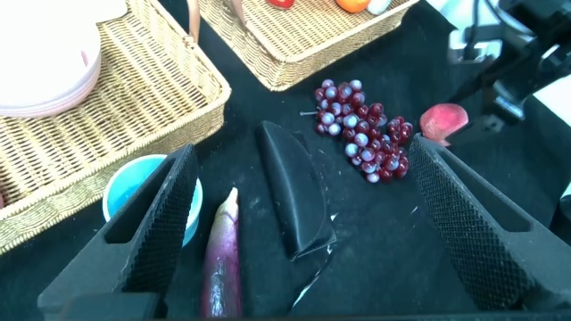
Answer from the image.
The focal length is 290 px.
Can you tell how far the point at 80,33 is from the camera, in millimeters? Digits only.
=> 311
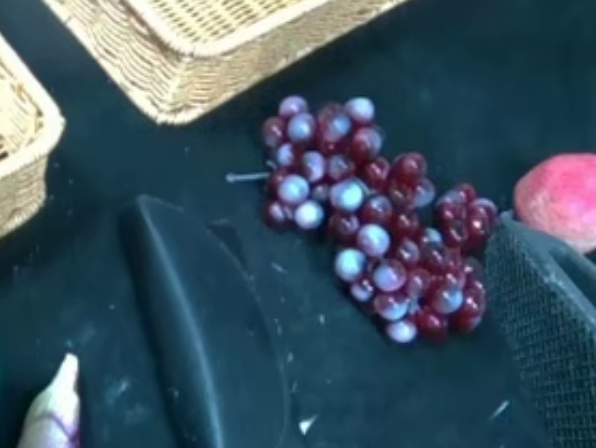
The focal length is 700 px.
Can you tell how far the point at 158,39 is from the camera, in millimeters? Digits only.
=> 421
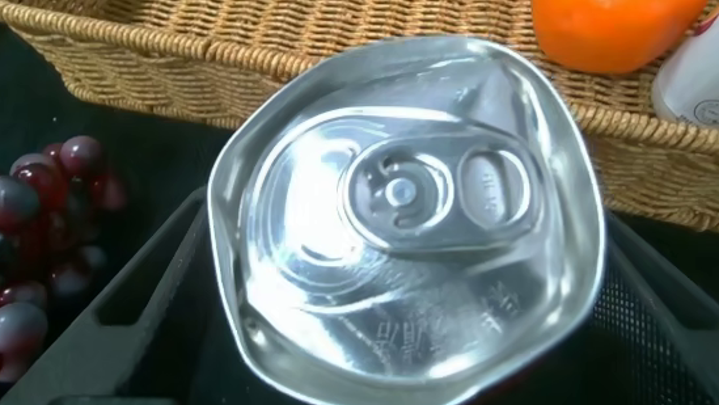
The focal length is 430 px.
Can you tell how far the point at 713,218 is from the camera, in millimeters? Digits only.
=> 184
